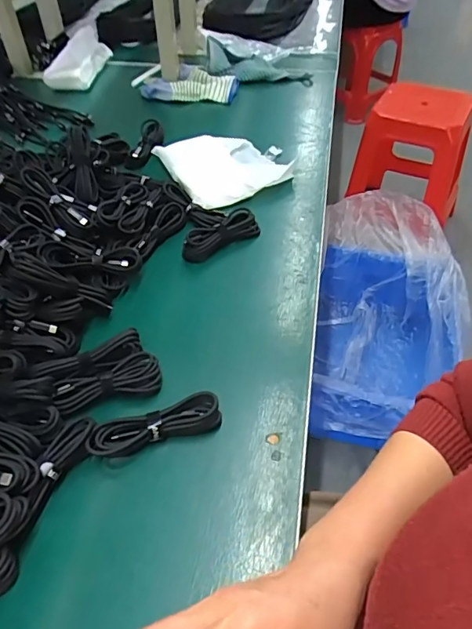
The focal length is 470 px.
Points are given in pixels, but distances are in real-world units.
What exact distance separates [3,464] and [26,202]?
0.33m

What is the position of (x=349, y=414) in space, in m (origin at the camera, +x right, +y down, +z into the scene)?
(0.260, 0.230, 1.073)

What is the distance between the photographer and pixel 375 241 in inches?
59.28

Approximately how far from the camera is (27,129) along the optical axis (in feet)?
2.68

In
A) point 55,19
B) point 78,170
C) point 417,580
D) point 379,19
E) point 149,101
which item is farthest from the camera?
point 379,19

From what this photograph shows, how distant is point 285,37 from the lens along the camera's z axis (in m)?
1.01

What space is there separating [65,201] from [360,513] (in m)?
0.49

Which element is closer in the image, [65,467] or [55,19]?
[65,467]

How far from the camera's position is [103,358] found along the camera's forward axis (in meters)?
0.47

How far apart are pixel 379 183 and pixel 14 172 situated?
2.04 m

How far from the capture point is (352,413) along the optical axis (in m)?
1.07

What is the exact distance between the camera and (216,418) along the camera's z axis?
1.398 feet

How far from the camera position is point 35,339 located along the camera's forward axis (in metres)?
0.45

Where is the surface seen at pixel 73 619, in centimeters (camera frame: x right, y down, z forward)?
(-11.4, 21.4, 32.8)

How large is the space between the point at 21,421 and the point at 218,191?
39.9cm

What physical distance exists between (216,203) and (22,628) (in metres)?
0.52

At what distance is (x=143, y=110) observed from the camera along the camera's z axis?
2.954ft

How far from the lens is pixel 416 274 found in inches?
55.20

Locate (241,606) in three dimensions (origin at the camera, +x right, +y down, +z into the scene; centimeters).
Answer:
(0.3, 14.9, 23.8)

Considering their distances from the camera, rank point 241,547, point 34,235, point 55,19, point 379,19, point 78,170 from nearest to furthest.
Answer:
point 241,547
point 34,235
point 78,170
point 55,19
point 379,19

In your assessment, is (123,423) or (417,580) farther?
(123,423)

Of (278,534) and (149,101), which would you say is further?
(149,101)

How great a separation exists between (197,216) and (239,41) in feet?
1.94
